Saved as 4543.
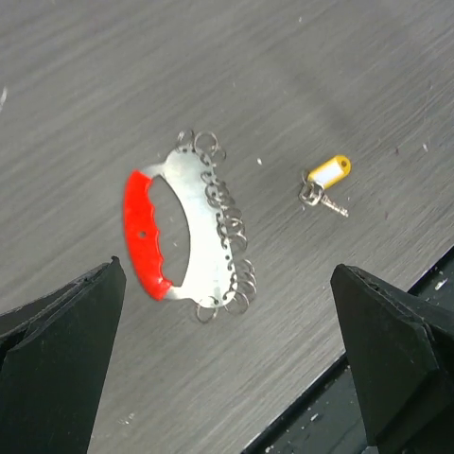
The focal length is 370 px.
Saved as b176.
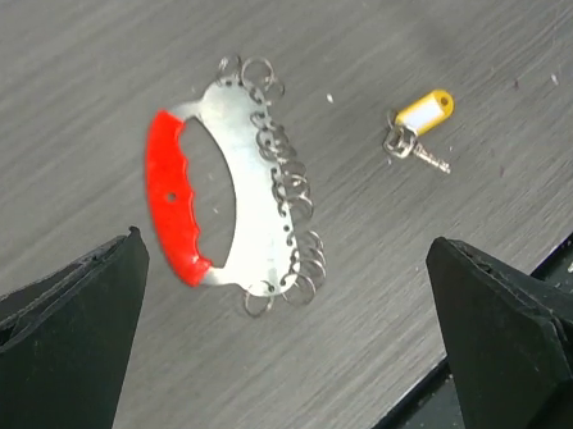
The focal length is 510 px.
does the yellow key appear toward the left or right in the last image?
Right
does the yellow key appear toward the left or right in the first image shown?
Right
